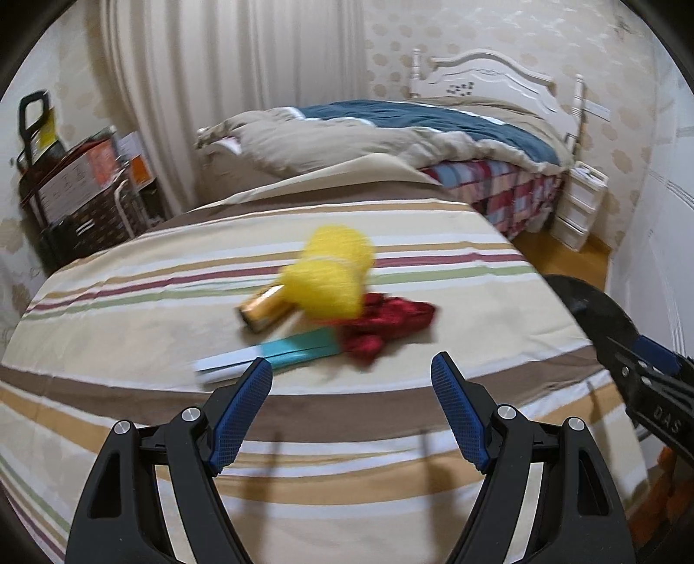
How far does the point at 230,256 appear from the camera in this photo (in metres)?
0.251

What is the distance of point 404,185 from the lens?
334mm

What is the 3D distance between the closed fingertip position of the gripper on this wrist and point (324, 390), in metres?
0.033

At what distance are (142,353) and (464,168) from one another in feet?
2.207

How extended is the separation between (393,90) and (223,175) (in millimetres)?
1974

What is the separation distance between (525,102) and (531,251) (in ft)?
3.891

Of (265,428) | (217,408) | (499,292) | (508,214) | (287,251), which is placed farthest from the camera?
(508,214)

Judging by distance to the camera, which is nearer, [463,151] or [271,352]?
[271,352]

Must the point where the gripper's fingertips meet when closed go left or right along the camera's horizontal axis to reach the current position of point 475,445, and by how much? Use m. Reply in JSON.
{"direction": "right", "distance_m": 0.039}

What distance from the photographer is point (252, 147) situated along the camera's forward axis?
1.854 feet

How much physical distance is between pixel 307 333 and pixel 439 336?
0.089 metres

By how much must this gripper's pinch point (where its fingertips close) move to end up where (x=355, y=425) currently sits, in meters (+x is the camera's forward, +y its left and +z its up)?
(0.001, -0.004, -0.038)

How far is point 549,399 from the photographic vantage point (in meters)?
0.127

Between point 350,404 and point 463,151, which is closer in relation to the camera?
point 350,404

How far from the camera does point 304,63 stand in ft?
4.871

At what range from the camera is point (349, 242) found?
0.583 feet

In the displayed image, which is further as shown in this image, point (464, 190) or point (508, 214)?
point (508, 214)

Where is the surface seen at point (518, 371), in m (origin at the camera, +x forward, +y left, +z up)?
(0.146, -0.114, -0.053)

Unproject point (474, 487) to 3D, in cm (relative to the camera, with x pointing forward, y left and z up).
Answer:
(9.8, -6.6, -10.2)

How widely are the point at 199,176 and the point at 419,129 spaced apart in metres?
1.668

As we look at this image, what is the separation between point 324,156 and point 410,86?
7.943 feet

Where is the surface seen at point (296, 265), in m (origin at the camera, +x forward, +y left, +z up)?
(0.157, 0.031, 0.015)

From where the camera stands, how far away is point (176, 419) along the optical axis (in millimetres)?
66

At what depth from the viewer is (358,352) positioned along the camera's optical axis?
157 mm

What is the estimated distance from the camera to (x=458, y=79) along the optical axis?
5.197 feet

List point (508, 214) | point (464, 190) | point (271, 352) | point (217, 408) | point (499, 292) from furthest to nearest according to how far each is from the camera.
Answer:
point (508, 214)
point (464, 190)
point (499, 292)
point (271, 352)
point (217, 408)

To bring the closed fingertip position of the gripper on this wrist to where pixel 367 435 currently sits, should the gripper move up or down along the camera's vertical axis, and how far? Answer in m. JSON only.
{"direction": "down", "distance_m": 0.042}
